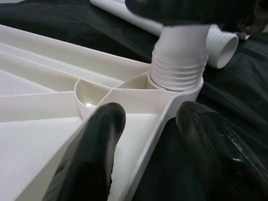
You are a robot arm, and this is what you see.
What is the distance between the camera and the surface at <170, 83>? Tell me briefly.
Maybe 7in.

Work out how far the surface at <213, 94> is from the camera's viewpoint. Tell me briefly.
Roughly 9in from the viewpoint.

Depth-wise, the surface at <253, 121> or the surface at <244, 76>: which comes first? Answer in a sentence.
The surface at <253, 121> is the nearer one.

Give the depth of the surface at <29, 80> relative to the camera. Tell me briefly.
Looks like 9in.

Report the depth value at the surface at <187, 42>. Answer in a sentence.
I'd say 6in.

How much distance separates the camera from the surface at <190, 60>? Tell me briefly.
Looks like 6in.

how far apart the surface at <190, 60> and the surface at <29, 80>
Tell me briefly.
Approximately 8in.

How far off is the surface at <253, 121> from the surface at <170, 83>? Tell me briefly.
Close to 4in.

